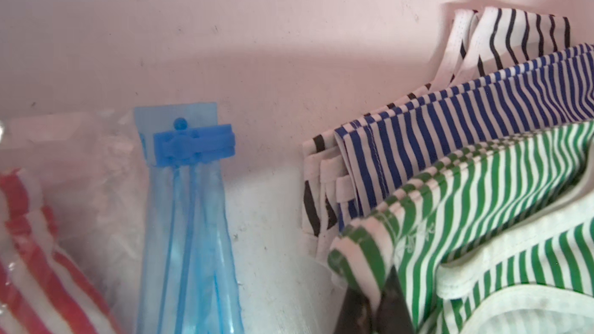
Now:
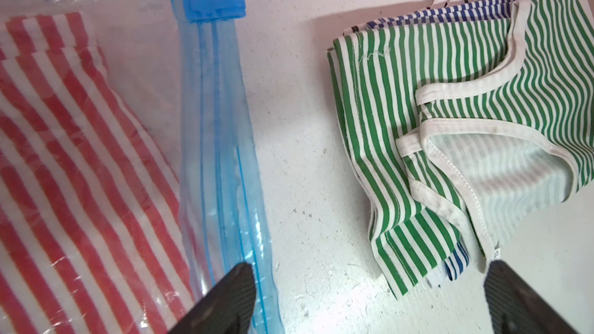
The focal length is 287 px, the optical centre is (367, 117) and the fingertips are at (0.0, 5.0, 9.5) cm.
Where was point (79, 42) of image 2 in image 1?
[13, 213]
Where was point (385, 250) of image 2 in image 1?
out of view
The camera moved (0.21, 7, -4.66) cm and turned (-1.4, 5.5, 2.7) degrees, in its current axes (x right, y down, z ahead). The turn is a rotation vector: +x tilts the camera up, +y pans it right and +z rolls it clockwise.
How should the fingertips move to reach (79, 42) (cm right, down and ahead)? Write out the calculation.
Same point in image 1: (13, 213)
Lens distortion: small
With the camera's turn undone = (13, 213) rotated by (1.4, -5.5, -2.7) degrees = (-56, 237)
Shift in y = 237 - 42 = 195 px
Pixels from centre = 237 - 117 = 120 px
Depth = (focal length * move down - pixels from centre * move ahead) / shift = (287 * 7 - 120 * (-4.66)) / 195 = (2009 - (-559.2)) / 195 = 2568.2 / 195 = 13.2 cm
Right of the camera ≈ -13.3 cm
Down from the camera ≈ -3.2 cm
From the fingertips = (right, down, depth) - fingertips = (-13.3, -3.2, 13.2) - (0.0, 5.0, 9.5) = (-13.3, -8.2, 3.7) cm
Would the fingertips close on that exact spot? no
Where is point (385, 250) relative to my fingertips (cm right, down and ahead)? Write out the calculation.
Same point in image 1: out of view, so can't triangulate
Depth by eye ≈ 20.0 cm
Right of the camera ≈ 1.3 cm
Down from the camera ≈ 8.7 cm
From the fingertips = (right, down, depth) - fingertips = (1.3, 8.7, 20.0) - (0.0, 5.0, 9.5) = (1.3, 3.7, 10.5) cm
Would the fingertips close on that exact spot? no
